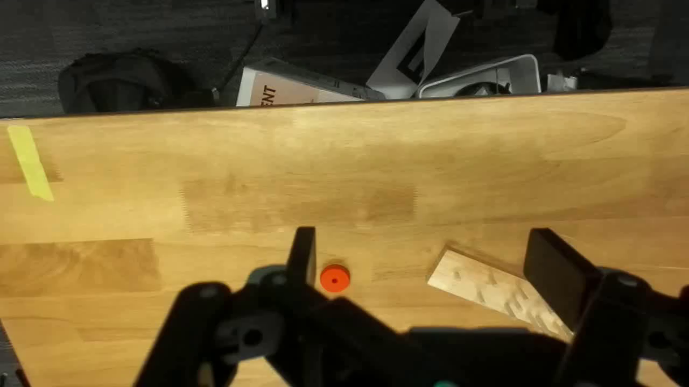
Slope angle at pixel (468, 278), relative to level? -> 1 degree
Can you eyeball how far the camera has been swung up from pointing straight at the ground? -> 21 degrees
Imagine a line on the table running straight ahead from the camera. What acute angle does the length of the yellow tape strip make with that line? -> 6 degrees
